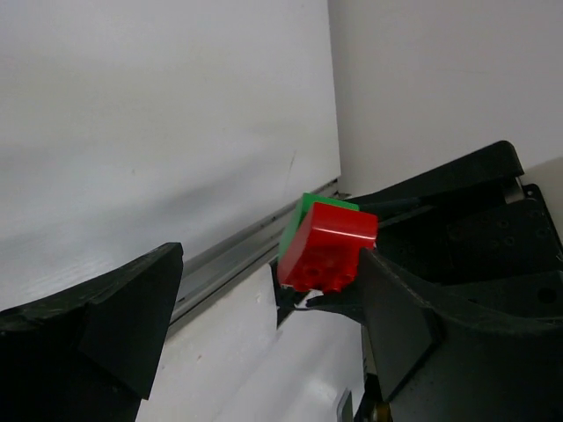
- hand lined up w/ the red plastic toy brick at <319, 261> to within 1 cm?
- No
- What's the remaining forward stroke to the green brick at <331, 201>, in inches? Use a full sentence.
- To be level with the green brick at <331, 201>, the gripper must still advance 1.5 in.
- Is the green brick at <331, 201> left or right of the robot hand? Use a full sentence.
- With respect to the fingers, the green brick at <331, 201> is located on the right.
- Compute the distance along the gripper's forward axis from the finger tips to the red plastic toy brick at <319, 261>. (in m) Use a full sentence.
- Measured along the approach axis, the fingertips are short of the red plastic toy brick at <319, 261> by 0.006 m.
